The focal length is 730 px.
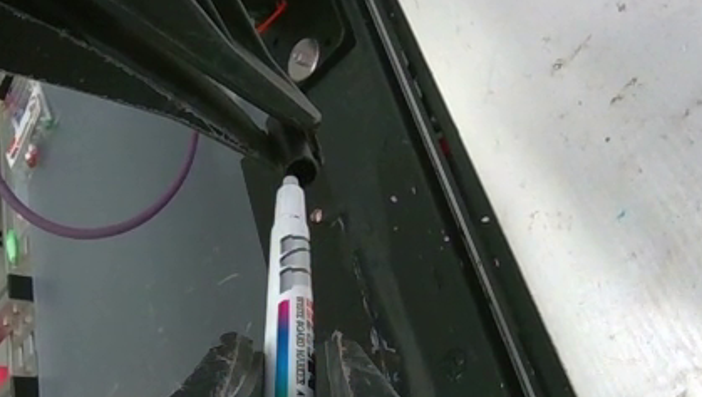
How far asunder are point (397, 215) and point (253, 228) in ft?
0.423

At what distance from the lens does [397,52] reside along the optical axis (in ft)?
1.408

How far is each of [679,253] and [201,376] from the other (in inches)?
9.09

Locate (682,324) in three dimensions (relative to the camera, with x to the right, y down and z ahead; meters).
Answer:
(0.125, 0.048, 0.279)

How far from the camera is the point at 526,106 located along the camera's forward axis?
354 millimetres

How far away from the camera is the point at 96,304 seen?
64.5 centimetres

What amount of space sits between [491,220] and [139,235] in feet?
1.167

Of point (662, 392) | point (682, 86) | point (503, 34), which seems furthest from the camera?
point (503, 34)

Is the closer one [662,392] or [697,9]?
[662,392]

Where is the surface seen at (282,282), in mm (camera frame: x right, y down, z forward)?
(-16, 19, 161)

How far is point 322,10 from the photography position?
0.477 meters

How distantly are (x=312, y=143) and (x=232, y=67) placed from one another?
0.121 feet

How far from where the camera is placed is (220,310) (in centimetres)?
49.8

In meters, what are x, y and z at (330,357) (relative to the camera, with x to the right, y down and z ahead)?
(-0.004, 0.027, 0.122)

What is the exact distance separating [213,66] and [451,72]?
208 mm

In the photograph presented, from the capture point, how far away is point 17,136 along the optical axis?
33.79 inches

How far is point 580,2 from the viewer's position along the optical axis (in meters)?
0.346

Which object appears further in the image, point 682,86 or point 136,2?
point 682,86

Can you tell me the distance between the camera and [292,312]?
0.493 feet

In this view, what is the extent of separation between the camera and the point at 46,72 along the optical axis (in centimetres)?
19.2

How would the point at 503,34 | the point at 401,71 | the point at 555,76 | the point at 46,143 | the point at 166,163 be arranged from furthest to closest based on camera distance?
the point at 46,143, the point at 166,163, the point at 401,71, the point at 503,34, the point at 555,76

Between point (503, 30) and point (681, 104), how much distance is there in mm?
104

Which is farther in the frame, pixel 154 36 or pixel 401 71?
pixel 401 71
